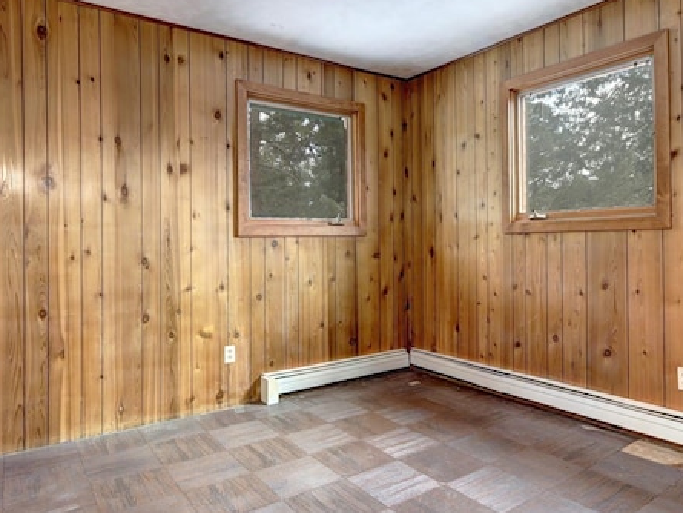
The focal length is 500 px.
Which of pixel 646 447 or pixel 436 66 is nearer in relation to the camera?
pixel 646 447

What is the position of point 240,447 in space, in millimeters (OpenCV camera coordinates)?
(-499, 951, 2540)

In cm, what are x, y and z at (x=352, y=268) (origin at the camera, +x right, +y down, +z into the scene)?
(8, 8, 370)

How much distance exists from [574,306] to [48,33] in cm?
314

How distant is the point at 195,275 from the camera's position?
3.04 meters

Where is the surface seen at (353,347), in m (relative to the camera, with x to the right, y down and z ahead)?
(0.10, 0.67, 3.72)

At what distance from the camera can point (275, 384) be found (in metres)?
3.20

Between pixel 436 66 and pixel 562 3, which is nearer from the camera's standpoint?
pixel 562 3

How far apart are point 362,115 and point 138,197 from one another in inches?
66.3

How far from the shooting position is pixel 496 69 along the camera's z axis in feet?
10.5

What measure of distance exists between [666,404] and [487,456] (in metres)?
0.95

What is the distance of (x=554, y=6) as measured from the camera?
264 cm

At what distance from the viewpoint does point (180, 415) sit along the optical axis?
299cm

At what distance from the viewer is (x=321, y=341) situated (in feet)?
11.7

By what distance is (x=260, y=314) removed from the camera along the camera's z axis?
3.29 m

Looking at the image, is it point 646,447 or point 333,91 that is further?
point 333,91

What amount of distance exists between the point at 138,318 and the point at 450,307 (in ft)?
6.78

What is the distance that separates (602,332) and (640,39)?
1528mm

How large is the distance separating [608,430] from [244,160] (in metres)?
2.58

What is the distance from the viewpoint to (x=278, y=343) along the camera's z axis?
3359 mm

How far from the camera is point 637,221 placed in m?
2.48
